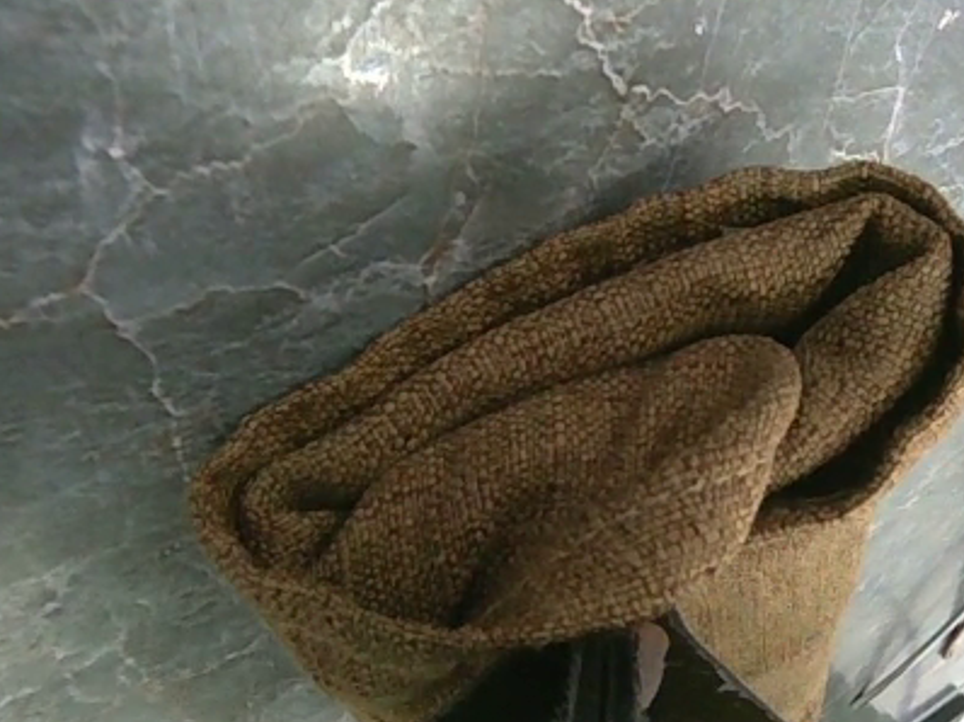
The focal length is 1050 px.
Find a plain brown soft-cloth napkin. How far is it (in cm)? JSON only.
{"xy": [614, 442], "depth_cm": 10.3}
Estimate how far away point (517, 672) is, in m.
0.10
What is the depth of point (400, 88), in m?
0.08
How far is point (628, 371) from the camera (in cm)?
10.7
